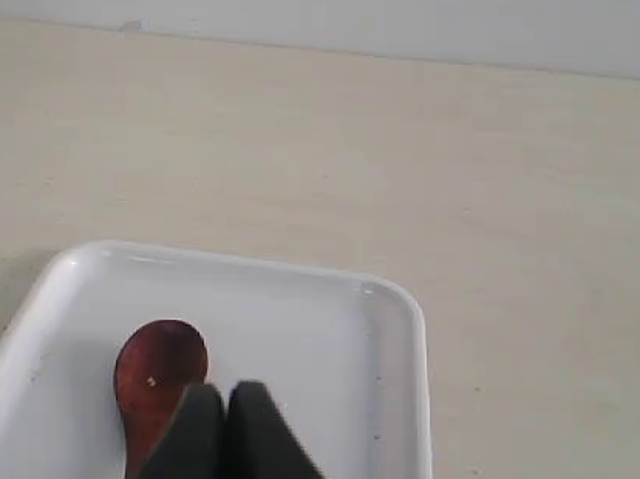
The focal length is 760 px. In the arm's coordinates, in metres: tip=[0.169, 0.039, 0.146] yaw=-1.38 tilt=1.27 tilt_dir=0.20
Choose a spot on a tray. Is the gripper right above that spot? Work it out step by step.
Tray: at (317, 359)
Where the gripper would land: below the image
Offset right in the image: about 0.041 m
Offset up in the image: about 0.184 m
Image right, in the arm's axes = (cos(yaw), sin(yaw)) = (cos(-1.38), sin(-1.38)) = (0.190, -0.982)
Image up, in the arm's axes = (-sin(yaw), cos(yaw)) = (0.982, 0.190)
Move = offset right * image right + offset up * image up = 0.041 * (0.190, -0.982) + 0.184 * (0.982, 0.190) = (0.188, -0.005) m
Target = tip + move = (0.169, 0.039) + (0.188, -0.005) = (0.357, 0.034) m
Length of the move = sqrt(0.188^2 + (-0.005)^2) = 0.188 m
Lined up (within 0.02 m)? 0.188 >= 0.02, so no
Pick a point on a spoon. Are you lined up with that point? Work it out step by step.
Spoon: at (158, 371)
Where the gripper would land: below the image
Offset right in the image: about -0.035 m
Offset up in the image: about 0.156 m
Image right, in the arm's axes = (cos(yaw), sin(yaw)) = (cos(-1.38), sin(-1.38)) = (0.190, -0.982)
Image up, in the arm's axes = (-sin(yaw), cos(yaw)) = (0.982, 0.190)
Move = offset right * image right + offset up * image up = -0.035 * (0.190, -0.982) + 0.156 * (0.982, 0.190) = (0.147, 0.064) m
Target = tip + move = (0.169, 0.039) + (0.147, 0.064) = (0.316, 0.103) m
Length of the move = sqrt(0.147^2 + 0.064^2) = 0.160 m
Lined up (within 0.02 m)? 0.160 >= 0.02, so no
